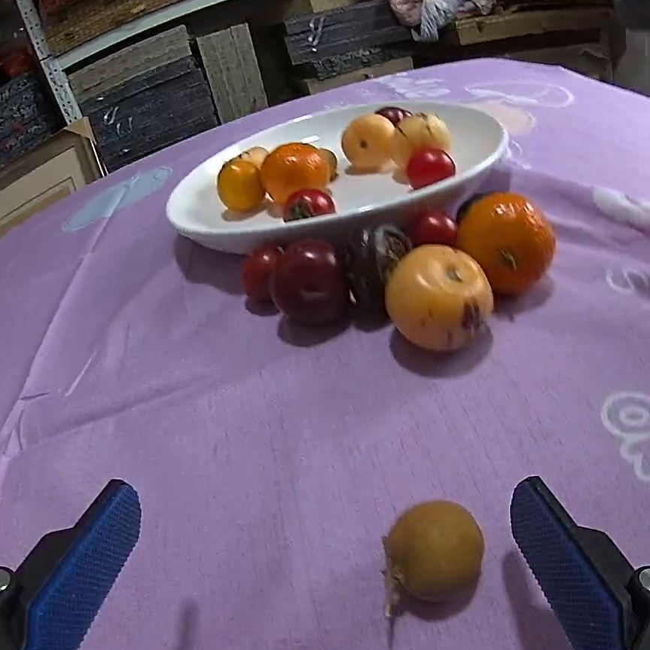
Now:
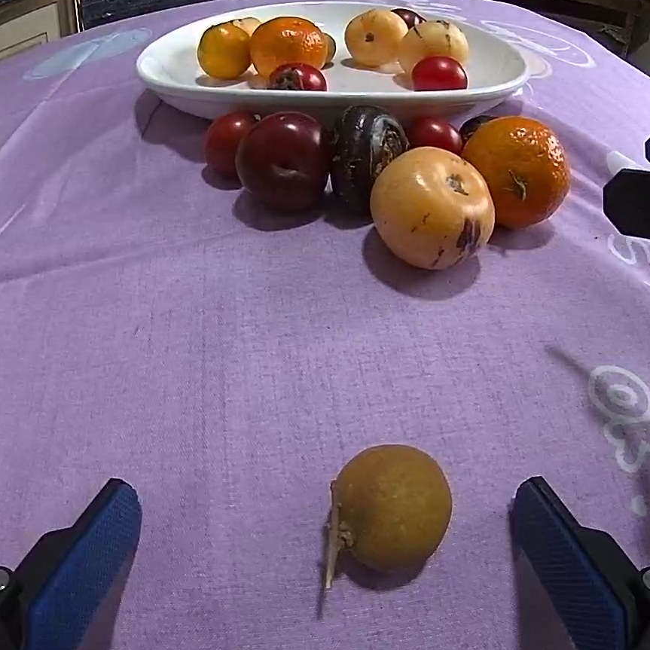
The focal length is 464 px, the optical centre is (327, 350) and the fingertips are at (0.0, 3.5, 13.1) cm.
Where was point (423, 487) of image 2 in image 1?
[453, 527]
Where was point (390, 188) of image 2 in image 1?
[398, 294]
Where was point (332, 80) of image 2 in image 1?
[339, 194]
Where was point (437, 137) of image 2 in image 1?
[435, 230]
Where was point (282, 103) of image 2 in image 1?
[298, 232]
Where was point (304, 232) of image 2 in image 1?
[339, 341]
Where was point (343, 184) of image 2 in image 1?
[361, 294]
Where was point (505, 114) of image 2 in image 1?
[493, 188]
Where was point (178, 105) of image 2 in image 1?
[211, 245]
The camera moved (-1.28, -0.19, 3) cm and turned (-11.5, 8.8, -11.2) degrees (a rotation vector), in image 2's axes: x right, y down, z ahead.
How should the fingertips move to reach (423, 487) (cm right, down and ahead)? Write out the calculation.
Same point in image 1: (453, 527)
Lens distortion: large, but it mostly cancels out here
Without the rotation = (453, 527) rotated by (11.5, -8.8, 11.2) degrees = (349, 437)
Parallax in x = 349 - 423 = -74 px
Pixels from centre = 349 - 327 = 22 px
Depth = (focal length · move right - pixels from centre · move ahead) / parallax = (464 · (-1.28) - 22 · 3) / (-74) = (-593.92 - 66) / (-74) = -659.92 / (-74) = 8.9 cm
Right of the camera ≈ 1.9 cm
Down from the camera ≈ 2.8 cm
From the fingertips = (right, down, depth) - fingertips = (1.9, 2.8, 8.9) - (0.0, 3.5, 13.1) = (1.9, -0.7, -4.2) cm
Between the fingers? maybe
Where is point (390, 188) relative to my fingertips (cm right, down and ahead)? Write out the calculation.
Same point in image 1: (398, 294)
Lens distortion: small
Without the rotation = (398, 294) rotated by (11.5, -8.8, 11.2) degrees = (347, 206)
Parallax in x = 347 - 390 = -43 px
Pixels from centre = 347 - 327 = 20 px
Depth = (focal length · move right - pixels from centre · move ahead) / parallax = (464 · (-1.28) - 20 · 3) / (-43) = (-593.92 - 60) / (-43) = -653.92 / (-43) = 15.2 cm
Right of the camera ≈ 2.2 cm
Down from the camera ≈ -5.6 cm
From the fingertips = (right, down, depth) - fingertips = (2.2, -5.6, 15.2) - (0.0, 3.5, 13.1) = (2.2, -9.1, 2.1) cm
Between the fingers? no
